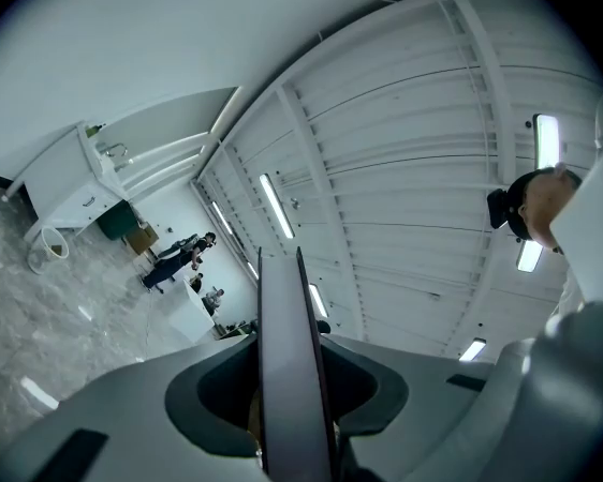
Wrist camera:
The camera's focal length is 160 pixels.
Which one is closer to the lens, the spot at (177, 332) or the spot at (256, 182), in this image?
The spot at (177, 332) is closer.
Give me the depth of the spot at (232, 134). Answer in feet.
About 8.1 feet.
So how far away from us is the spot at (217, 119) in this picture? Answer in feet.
Roughly 6.7 feet.
